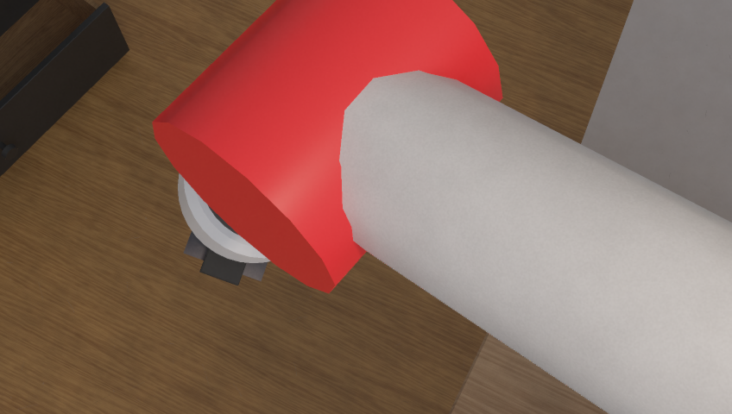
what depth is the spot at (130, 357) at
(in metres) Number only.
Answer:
1.62
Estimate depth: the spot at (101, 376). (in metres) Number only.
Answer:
1.61
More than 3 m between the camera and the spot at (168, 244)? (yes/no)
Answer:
No
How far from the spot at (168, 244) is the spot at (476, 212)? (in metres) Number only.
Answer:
1.44
